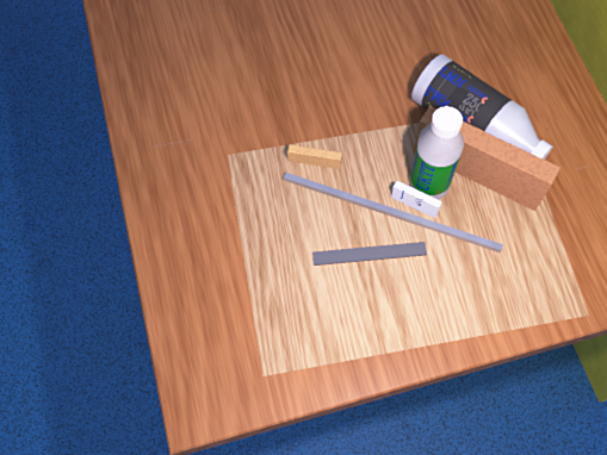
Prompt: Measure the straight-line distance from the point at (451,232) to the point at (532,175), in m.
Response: Approximately 0.108 meters.

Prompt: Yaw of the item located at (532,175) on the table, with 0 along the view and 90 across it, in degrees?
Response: Approximately 55 degrees.

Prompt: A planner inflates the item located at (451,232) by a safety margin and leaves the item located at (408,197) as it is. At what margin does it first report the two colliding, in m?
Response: Approximately 0.008 meters.

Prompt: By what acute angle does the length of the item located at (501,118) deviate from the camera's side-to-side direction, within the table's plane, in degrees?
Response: Approximately 43 degrees.

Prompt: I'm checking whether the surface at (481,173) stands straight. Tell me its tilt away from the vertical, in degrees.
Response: Approximately 0 degrees.

